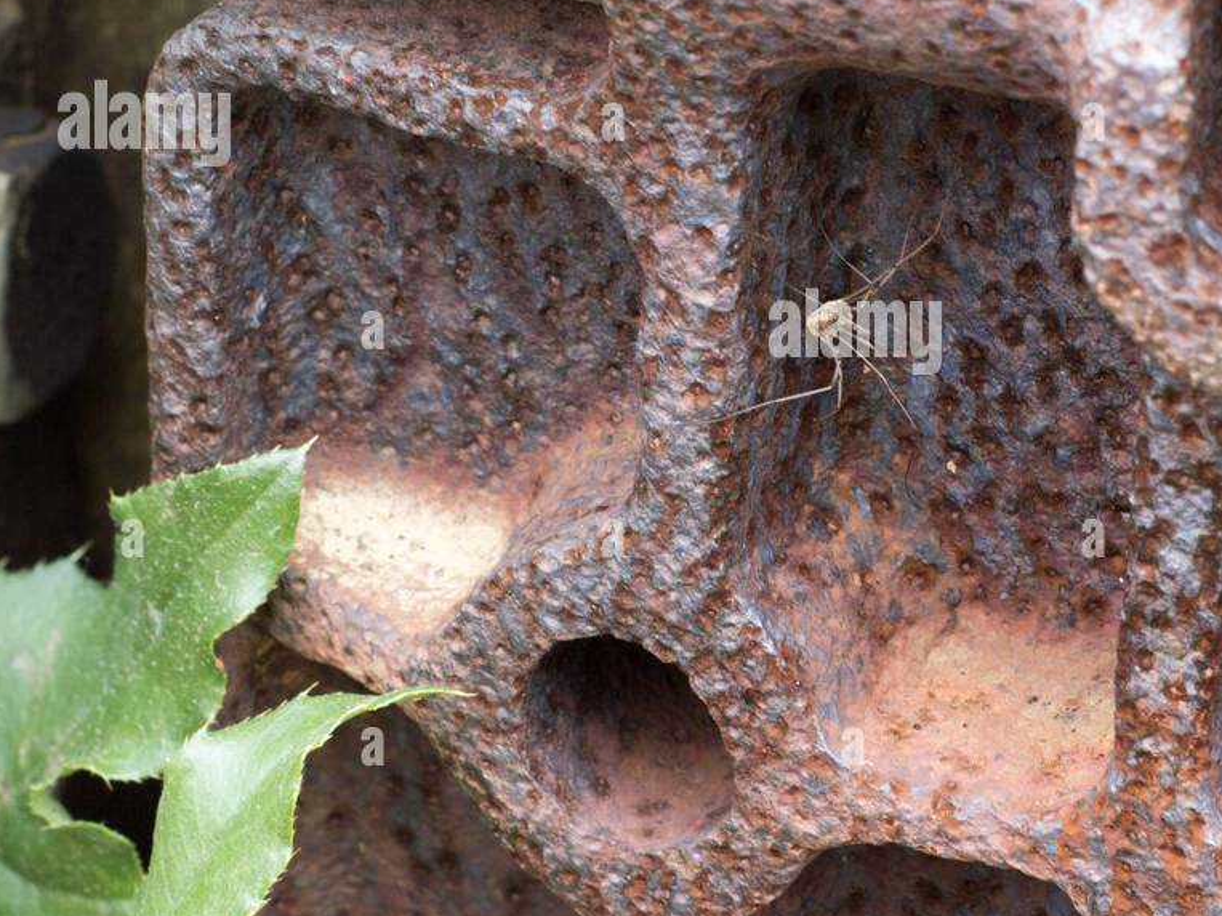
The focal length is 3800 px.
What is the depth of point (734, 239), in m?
0.439
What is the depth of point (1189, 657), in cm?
43.1
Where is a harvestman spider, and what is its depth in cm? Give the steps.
Pixel: (846, 333)
Edge pixels: (723, 421), (937, 223)
Size in the image = sqrt((937 - 723)^2 + (421 - 223)^2) = 292 px
Physical size: about 3.5 cm
Distance = focal length * physical size / size in the image = 3800 * 3.5 / 292 = 45.5 cm
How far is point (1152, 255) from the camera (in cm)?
40.7
